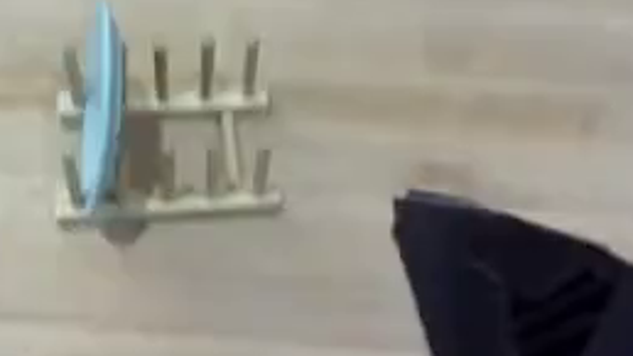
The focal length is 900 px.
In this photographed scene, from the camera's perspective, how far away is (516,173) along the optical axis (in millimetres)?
554

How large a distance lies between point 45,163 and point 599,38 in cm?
36.5

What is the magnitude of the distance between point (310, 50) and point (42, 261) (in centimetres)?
21.6

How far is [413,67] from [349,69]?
4.1 centimetres

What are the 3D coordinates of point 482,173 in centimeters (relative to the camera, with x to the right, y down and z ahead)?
(9.6, -0.3, 55.1)

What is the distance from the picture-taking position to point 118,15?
0.571 metres

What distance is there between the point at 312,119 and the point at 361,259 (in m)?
0.094

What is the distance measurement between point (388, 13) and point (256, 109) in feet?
0.406

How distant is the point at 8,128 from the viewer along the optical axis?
0.520 metres

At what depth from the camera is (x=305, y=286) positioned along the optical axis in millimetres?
500

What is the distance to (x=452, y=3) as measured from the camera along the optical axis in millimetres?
612

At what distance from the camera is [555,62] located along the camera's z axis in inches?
23.55

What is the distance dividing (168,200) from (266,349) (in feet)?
0.320

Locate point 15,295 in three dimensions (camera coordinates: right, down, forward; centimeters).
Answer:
(-16.3, 6.4, 47.2)

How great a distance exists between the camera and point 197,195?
19.67 inches

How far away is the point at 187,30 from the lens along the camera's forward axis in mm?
572

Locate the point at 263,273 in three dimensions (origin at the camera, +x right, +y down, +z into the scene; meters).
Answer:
(-0.030, 0.053, 0.500)

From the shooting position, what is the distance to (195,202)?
1.632 feet
